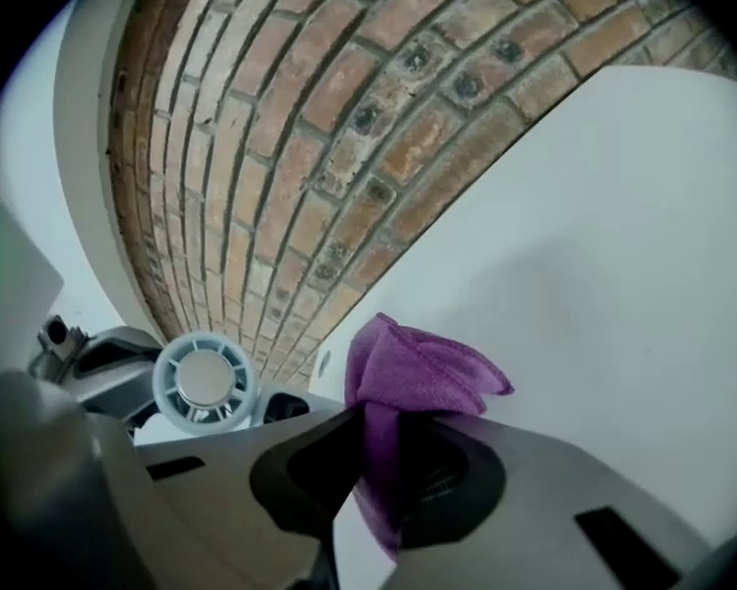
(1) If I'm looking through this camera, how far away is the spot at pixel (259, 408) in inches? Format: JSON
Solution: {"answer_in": 4.0}
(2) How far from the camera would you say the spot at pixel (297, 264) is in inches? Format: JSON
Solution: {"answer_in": 14.1}
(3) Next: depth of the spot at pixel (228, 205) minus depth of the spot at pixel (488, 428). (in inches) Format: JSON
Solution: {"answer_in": 9.0}
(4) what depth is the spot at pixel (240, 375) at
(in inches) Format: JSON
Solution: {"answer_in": 4.1}
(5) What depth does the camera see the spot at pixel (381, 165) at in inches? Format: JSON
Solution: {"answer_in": 9.0}
